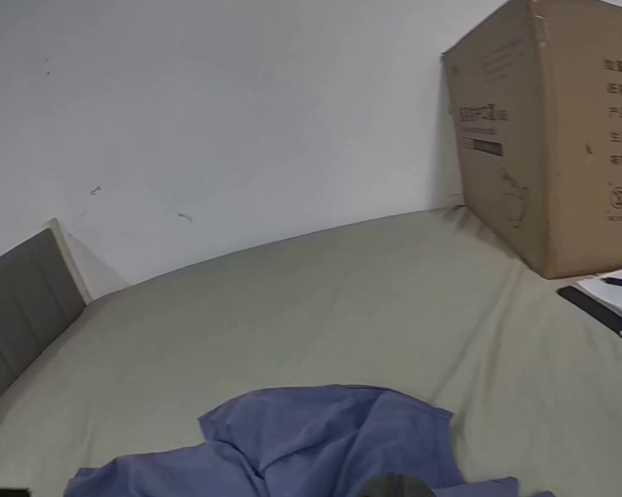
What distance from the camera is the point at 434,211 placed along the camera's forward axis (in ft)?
3.437

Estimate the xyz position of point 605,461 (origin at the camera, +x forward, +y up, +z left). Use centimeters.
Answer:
(19.0, -17.7, -25.5)

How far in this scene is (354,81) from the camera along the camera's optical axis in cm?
100.9

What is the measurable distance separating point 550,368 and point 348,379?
251 mm

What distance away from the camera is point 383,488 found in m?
0.082

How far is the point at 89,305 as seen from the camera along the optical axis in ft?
4.139

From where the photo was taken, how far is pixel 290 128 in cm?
107.6

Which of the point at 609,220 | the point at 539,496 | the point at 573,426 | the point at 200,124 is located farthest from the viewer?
the point at 200,124

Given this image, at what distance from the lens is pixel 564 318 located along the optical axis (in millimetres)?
397

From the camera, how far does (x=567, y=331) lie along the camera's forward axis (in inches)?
14.61

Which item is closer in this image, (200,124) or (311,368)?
(311,368)

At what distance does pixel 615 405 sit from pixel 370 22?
43.67 inches

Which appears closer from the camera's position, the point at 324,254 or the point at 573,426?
the point at 573,426

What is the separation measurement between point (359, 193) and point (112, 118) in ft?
3.006

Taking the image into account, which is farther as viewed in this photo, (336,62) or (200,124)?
(200,124)

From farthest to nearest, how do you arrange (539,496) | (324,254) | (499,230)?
(324,254)
(499,230)
(539,496)

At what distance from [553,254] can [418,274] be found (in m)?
0.255

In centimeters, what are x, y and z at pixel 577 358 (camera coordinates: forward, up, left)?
(32.0, -11.9, -31.5)

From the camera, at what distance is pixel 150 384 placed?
1.793ft

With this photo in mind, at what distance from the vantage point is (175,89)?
1070 mm

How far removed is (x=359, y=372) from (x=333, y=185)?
78.0 cm

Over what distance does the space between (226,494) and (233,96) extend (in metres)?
1.076

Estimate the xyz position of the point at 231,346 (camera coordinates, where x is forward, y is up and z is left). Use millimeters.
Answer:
(583, -161, 140)
